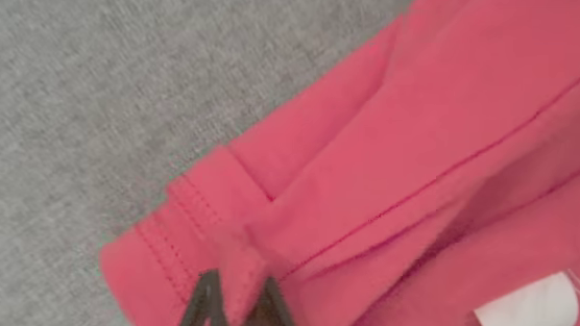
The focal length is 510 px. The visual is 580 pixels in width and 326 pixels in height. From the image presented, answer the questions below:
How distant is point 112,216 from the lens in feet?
0.430

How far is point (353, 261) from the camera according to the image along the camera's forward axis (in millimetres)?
113

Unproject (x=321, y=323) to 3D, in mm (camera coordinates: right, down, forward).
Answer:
(7, 35, 110)

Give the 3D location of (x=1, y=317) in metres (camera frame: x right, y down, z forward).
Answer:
(-0.078, 0.041, 0.126)

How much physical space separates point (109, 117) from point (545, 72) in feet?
0.335

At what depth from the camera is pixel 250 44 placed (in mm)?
136

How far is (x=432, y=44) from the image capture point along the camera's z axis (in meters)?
0.119

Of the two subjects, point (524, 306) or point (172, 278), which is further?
point (524, 306)

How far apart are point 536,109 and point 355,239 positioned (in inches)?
1.90

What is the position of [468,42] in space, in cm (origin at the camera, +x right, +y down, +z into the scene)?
(3.8, -2.5, 11.8)

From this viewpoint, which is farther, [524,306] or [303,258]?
[524,306]

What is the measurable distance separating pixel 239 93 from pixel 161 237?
4.4cm

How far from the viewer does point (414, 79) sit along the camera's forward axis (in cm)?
11.7

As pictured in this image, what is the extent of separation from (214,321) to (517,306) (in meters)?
0.089

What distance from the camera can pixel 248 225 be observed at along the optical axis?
11.3 centimetres

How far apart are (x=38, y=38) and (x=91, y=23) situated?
0.54 inches

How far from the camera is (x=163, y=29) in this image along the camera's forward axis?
0.132 m

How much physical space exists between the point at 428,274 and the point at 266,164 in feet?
0.166

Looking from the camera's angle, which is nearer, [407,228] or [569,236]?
[407,228]

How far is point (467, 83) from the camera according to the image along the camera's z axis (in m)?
0.117

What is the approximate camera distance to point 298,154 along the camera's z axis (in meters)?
0.129
